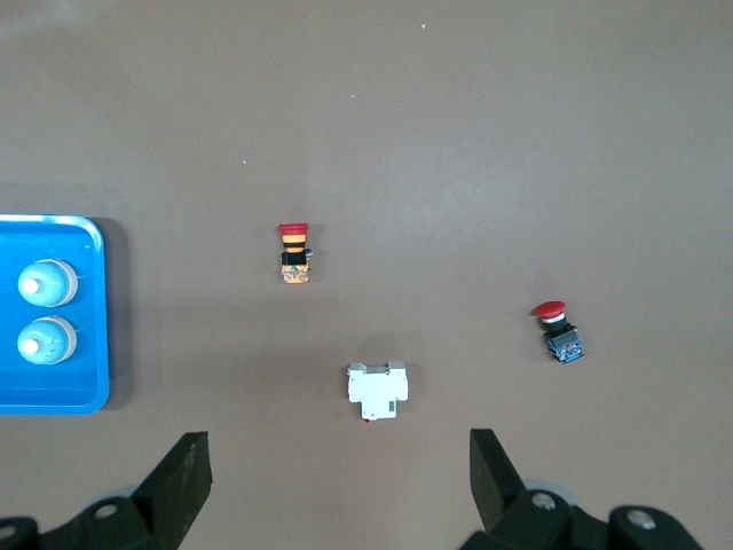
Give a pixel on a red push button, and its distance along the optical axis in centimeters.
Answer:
(556, 331), 58.5 centimeters

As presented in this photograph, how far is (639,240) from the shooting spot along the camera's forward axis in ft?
1.962

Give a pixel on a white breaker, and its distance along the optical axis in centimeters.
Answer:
(378, 391), 57.9 centimeters

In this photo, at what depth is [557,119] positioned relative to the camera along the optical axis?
1.912 feet

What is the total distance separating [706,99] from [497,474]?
681mm

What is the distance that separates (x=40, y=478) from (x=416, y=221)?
64.3 cm

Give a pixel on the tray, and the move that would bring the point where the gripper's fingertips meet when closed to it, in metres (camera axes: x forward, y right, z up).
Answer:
(68, 398), offset (0.438, -0.402, -0.107)

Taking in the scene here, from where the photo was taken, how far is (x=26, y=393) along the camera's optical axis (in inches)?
23.94

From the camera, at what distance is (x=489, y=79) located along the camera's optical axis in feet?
1.895

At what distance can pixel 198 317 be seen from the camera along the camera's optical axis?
1.988 feet

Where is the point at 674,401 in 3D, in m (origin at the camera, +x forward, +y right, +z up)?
(0.619, 0.431, -0.176)

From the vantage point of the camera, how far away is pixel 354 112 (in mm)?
581

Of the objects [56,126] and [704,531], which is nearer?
[56,126]

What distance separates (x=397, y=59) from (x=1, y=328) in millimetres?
648

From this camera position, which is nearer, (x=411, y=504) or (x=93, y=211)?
(x=93, y=211)

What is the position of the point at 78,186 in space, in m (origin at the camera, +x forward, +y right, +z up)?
(0.588, -0.389, 0.121)

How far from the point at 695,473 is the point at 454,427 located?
355 millimetres

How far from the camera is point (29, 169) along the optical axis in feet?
1.919

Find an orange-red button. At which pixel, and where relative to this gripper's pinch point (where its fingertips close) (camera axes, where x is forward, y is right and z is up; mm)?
(294, 252), offset (407, -84, 91)

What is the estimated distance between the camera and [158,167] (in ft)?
1.925
